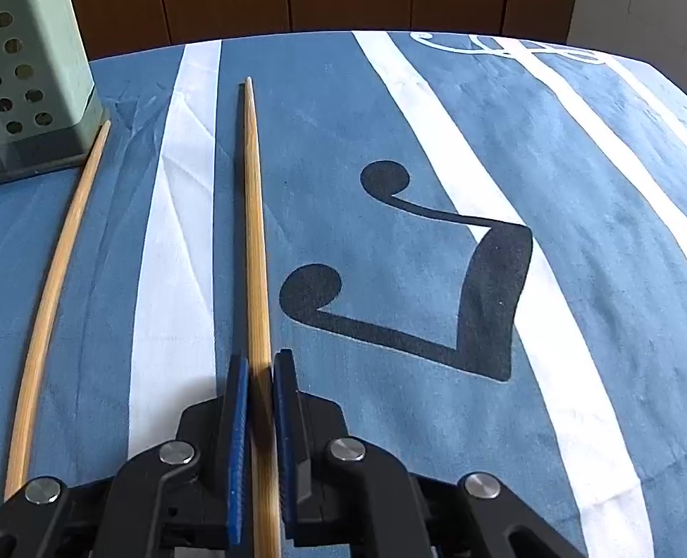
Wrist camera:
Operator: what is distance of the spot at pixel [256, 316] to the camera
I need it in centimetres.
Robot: Approx. 13.9 cm.
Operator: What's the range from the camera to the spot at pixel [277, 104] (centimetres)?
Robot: Approx. 23.0 cm.
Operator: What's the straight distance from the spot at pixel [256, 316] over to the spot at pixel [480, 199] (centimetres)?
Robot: Approx. 11.5 cm.
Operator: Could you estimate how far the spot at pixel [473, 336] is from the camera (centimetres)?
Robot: Approx. 14.5 cm.
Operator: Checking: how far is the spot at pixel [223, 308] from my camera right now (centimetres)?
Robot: Approx. 14.5 cm.
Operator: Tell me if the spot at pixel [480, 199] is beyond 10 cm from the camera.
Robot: Yep.
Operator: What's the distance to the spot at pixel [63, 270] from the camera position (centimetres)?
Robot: Approx. 14.5 cm.
